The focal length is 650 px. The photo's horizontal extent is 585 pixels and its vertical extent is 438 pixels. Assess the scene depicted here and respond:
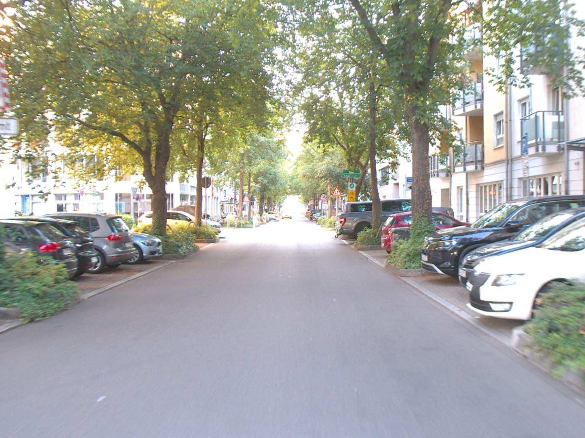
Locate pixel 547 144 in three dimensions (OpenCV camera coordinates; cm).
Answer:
(864, -240, 2175)

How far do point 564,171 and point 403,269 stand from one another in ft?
32.2

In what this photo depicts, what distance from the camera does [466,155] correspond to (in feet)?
107

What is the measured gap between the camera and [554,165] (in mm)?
22849

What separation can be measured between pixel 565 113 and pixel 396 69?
8.65 meters

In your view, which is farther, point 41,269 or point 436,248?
point 436,248

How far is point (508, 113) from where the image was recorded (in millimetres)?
27605

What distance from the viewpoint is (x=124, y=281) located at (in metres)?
15.6

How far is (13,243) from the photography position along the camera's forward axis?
12.0 m

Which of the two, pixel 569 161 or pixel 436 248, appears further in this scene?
pixel 569 161

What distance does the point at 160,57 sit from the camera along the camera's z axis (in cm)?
1916

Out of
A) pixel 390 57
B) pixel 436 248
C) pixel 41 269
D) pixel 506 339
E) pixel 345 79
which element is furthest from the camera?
pixel 345 79

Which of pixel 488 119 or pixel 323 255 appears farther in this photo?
pixel 488 119

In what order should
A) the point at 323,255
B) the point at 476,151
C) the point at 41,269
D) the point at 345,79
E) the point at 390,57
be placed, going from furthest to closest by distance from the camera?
the point at 476,151
the point at 345,79
the point at 323,255
the point at 390,57
the point at 41,269

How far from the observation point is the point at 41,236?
13.0 meters

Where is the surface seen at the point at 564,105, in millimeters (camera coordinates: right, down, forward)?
(9444, -3775, 22224)

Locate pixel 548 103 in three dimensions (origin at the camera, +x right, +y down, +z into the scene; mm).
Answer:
(9368, -4011, 23395)

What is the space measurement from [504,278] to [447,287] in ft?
15.1

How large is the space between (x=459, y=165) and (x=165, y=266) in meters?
18.7

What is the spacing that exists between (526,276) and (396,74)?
8.43m

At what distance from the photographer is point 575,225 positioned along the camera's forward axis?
31.7 ft

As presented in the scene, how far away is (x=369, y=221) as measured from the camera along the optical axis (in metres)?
31.5

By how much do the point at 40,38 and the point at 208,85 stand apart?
27.8 ft
